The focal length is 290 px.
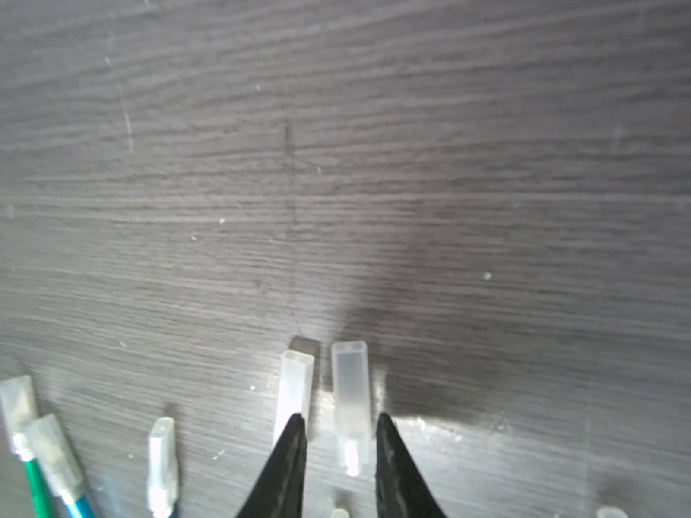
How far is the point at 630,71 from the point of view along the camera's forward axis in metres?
0.066

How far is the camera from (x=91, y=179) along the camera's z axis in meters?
0.117

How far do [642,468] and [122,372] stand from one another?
201 mm

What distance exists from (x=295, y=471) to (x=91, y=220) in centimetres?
12.5

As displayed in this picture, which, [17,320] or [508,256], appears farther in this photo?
[17,320]

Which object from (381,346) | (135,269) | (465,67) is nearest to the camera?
(465,67)

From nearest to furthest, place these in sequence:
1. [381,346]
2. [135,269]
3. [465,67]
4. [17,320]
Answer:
[465,67] → [381,346] → [135,269] → [17,320]

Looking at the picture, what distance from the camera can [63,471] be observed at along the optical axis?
6.38 inches

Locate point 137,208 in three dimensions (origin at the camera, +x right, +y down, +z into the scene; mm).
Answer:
(-82, -19, 114)

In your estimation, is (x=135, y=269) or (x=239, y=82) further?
(x=135, y=269)

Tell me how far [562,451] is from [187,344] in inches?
5.50

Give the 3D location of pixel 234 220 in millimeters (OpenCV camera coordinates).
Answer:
(-39, -13, 103)

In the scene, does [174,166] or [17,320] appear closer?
[174,166]

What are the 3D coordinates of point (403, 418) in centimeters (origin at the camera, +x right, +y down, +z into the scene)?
(2.0, 5.2, 10.1)

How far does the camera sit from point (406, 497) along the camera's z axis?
6.2 cm

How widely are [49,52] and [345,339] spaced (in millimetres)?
150

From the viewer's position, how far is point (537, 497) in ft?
0.308

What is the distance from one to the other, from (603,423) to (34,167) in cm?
22.8

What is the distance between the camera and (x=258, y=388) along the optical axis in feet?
0.384

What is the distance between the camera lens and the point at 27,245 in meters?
0.138

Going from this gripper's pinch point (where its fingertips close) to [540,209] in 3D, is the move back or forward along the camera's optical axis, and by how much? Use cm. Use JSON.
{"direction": "back", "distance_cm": 1.8}

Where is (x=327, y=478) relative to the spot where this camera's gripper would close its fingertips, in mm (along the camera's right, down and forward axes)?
(-8, 32, 22)

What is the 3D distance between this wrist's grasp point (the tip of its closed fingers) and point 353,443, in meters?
0.015

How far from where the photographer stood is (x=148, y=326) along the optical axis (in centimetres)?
12.7

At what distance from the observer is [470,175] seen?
7.9 cm

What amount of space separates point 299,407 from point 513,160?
0.337 feet

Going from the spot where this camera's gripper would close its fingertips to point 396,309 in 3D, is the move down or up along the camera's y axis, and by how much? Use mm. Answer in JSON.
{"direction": "up", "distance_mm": 36}
